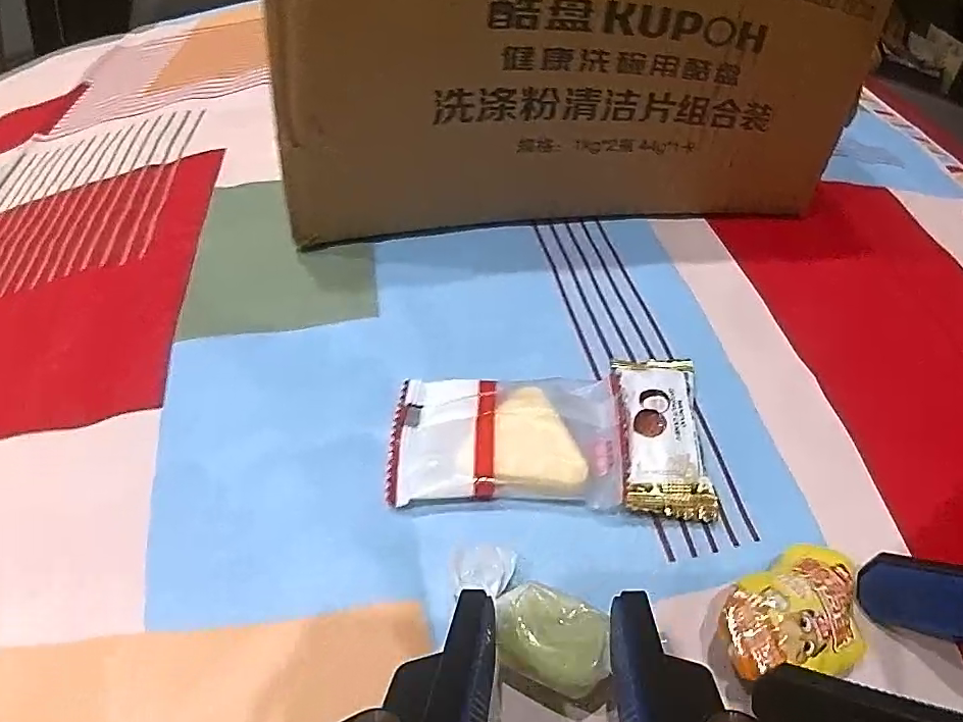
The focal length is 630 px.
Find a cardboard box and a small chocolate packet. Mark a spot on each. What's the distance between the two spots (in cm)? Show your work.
Cardboard box: at (560, 35), depth ≈ 16.9 cm
Small chocolate packet: at (664, 440), depth ≈ 17.1 cm
Difference across the image ≈ 13.3 cm
Depth difference = 17.1 - 16.9 = 0.2 cm
Straight-line distance = sqrt(difference across the image^2 + depth difference^2) = sqrt(13.3^2 + 0.2^2) = 13.3 cm
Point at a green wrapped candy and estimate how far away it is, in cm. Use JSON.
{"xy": [555, 649], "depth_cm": 12.5}
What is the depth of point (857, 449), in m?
0.192
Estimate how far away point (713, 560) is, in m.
0.161
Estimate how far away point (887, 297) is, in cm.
24.9
